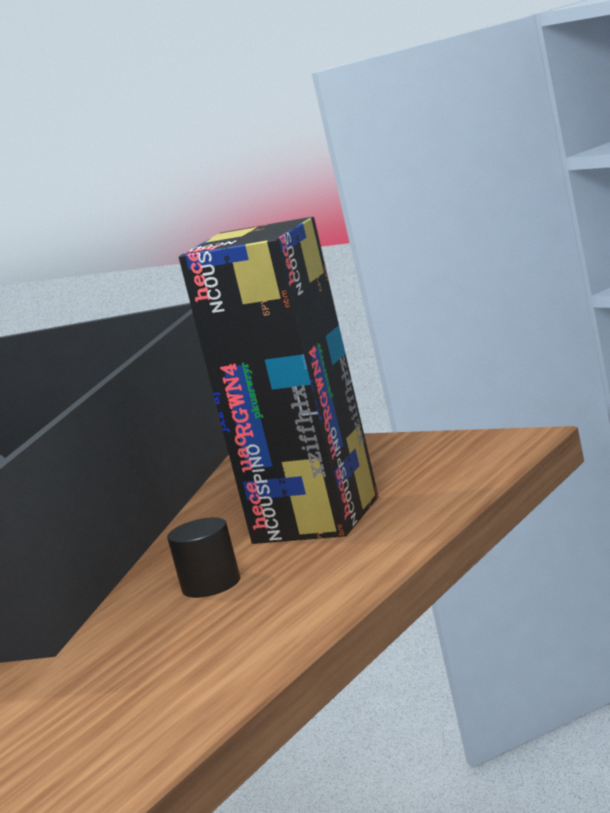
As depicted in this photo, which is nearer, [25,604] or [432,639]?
[25,604]

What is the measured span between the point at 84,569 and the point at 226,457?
0.285m

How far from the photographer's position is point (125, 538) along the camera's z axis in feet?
3.375

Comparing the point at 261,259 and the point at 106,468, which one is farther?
the point at 106,468

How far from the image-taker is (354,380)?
4007 millimetres

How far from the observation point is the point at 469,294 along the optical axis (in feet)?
6.126

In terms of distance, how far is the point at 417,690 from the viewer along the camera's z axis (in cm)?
222.1

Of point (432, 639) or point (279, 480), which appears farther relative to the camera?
point (432, 639)

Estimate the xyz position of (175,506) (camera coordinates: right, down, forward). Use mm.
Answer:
(-95, 73, 1118)

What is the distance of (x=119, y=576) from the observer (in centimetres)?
101.2

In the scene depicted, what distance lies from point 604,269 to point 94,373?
873 mm

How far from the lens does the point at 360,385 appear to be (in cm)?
394.6

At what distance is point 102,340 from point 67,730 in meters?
0.520

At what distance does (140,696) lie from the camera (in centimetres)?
83.0

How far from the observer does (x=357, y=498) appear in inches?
40.00

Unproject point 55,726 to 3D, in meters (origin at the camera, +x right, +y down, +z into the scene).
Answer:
(-0.133, 0.171, 0.819)

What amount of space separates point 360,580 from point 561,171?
109.5 cm

